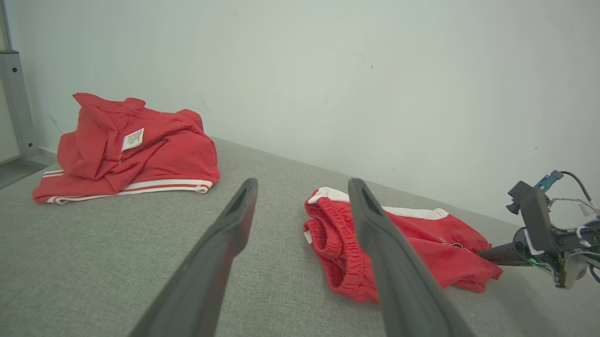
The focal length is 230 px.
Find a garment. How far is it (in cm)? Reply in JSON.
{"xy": [138, 150], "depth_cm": 28.8}
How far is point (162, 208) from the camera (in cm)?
26.2
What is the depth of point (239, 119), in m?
0.638
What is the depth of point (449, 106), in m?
0.606
